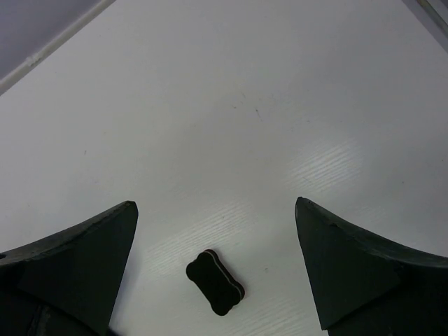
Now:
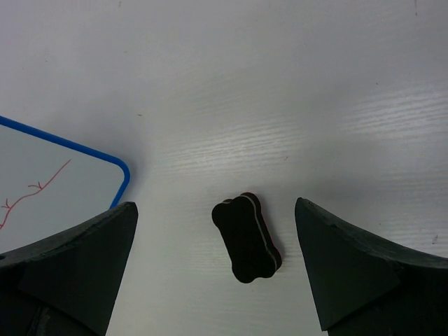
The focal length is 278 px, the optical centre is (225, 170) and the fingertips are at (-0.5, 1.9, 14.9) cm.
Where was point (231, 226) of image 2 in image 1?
[202, 275]
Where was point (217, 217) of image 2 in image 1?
[190, 273]
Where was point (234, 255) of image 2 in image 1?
[209, 295]
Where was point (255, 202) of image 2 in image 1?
[213, 254]
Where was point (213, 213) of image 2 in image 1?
[187, 271]
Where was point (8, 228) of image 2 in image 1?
out of view
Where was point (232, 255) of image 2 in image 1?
[208, 295]
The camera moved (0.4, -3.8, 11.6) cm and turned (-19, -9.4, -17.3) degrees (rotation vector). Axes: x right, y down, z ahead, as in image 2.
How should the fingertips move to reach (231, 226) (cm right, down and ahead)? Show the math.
Same point in image 1: (202, 275)
Lens distortion: small
With the camera's turn undone = (202, 275) rotated by (19, 9.4, 17.3) degrees = (233, 175)
Parallax in y = 175 - 226 = -51 px
Pixels from centre = 175 - 170 = 5 px
Depth = (focal length · move down - pixels from centre · move ahead) / parallax = (278 · (-3.8) - 5 · 11.6) / (-51) = (-1056.4 - 58) / (-51) = -1114.4 / (-51) = 21.9 cm
Right of the camera = (x - centre x) · depth / focal length = (231 - 225) · 21.9 / 278 = 0.5 cm
Down from the camera = (y - centre y) · depth / focal length = (226 - 170) · 21.9 / 278 = 4.4 cm
From the fingertips = (right, down, depth) - fingertips = (0.5, 4.4, 21.9) - (-0.5, 1.9, 14.9) = (1.0, 2.5, 7.0) cm
Between the fingers? no
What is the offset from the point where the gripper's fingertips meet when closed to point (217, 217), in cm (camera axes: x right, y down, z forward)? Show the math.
Same point in image 1: (190, 273)
Lens distortion: small
With the camera's turn undone = (190, 273) rotated by (19, 9.4, 17.3) degrees = (223, 170)
Parallax in y = 170 - 217 = -47 px
Pixels from centre = 170 - 170 = 0 px
Depth = (focal length · move down - pixels from centre · move ahead) / parallax = (278 · (-3.8) - 0 · 11.6) / (-47) = (-1056.4 - 0) / (-47) = -1056.4 / (-47) = 22.5 cm
Right of the camera = (x - centre x) · depth / focal length = (217 - 225) · 22.5 / 278 = -0.6 cm
Down from the camera = (y - centre y) · depth / focal length = (217 - 170) · 22.5 / 278 = 3.8 cm
From the fingertips = (right, down, depth) - fingertips = (-0.6, 3.8, 22.5) - (-0.5, 1.9, 14.9) = (-0.1, 1.9, 7.6) cm
Between the fingers? no
